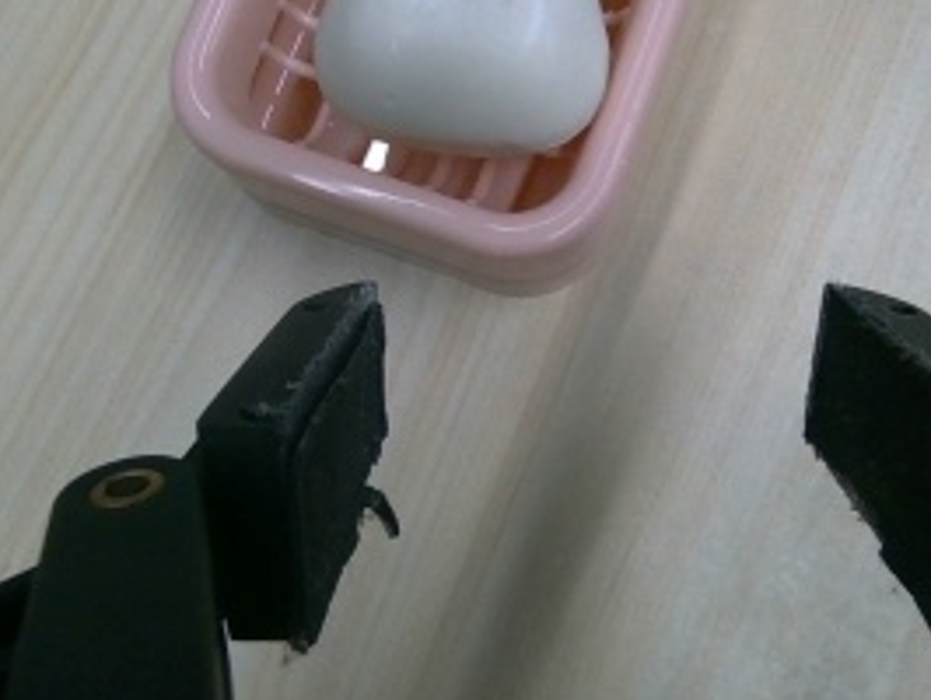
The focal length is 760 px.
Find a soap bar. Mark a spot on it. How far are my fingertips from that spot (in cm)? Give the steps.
Where the fingertips would meet: at (597, 341), depth ≈ 11.4 cm
Soap bar: at (463, 40), depth ≈ 12.1 cm
Forward = object depth − fingertip depth = 12.1 − 11.4 = 0.7 cm
Right of the fingertips ≈ -2.1 cm
Down from the fingertips ≈ -4.8 cm
Distance = √(forward² + right² + down²) = √(0.7² + (-2.1)² + (-4.8)²) = 5.3 cm
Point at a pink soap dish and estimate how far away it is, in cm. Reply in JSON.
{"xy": [498, 218], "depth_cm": 13.2}
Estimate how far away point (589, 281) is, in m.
0.16
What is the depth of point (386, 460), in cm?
15.6
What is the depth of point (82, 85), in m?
0.17
